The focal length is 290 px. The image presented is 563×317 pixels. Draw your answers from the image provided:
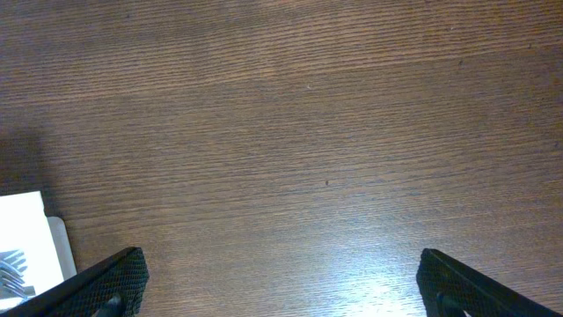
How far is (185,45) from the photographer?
0.21m

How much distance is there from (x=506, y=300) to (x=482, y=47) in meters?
0.23

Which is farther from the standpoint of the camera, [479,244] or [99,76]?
[479,244]

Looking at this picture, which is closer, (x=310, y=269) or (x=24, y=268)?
(x=24, y=268)

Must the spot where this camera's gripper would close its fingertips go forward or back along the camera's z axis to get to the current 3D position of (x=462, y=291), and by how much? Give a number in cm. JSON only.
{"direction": "back", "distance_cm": 2.3}

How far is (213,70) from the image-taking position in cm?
21.6

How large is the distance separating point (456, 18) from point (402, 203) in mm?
150

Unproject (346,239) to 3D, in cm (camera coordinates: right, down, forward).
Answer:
(5.5, 6.6, 23.2)

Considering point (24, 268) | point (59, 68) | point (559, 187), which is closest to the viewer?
point (24, 268)

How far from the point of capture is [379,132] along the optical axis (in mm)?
224

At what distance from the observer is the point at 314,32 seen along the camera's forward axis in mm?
215

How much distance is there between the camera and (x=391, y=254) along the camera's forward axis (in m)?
0.23

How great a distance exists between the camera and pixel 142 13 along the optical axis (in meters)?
0.21

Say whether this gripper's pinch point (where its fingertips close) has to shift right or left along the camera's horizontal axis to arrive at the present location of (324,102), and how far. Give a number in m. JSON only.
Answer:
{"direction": "right", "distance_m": 0.035}

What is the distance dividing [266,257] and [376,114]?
143 millimetres

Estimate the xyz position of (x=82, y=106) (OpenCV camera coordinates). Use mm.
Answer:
(-150, -38, 215)

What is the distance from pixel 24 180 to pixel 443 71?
1.105 ft

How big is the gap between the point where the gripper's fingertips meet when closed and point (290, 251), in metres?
0.14

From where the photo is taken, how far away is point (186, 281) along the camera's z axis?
23.1 centimetres

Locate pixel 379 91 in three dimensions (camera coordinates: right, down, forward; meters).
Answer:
(0.078, -0.051, 0.221)

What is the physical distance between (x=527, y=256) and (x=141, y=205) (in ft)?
1.05

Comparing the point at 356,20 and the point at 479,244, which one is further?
the point at 479,244

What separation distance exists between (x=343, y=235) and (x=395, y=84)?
12.6 centimetres

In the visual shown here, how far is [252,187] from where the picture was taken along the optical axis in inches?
8.86

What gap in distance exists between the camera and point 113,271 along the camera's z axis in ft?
0.26

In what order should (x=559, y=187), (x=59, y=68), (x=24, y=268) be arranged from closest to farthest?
1. (x=24, y=268)
2. (x=59, y=68)
3. (x=559, y=187)

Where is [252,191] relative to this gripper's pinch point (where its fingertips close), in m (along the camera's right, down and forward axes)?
(-0.021, -0.008, 0.131)
